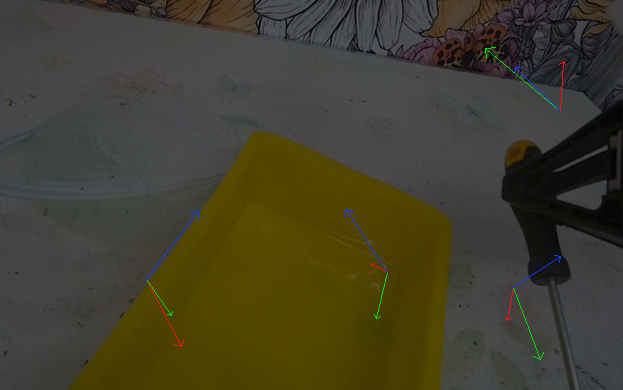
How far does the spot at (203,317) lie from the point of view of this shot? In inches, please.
12.1

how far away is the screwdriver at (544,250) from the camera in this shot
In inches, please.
9.3

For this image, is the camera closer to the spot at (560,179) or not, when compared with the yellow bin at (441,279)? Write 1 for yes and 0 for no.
1

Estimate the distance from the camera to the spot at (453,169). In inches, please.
20.7

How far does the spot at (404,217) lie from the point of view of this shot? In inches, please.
13.9

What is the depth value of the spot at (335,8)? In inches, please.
25.2

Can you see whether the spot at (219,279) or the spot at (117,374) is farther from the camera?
spot at (219,279)

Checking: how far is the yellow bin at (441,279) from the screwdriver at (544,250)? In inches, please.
3.2

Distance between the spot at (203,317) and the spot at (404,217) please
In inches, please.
6.9

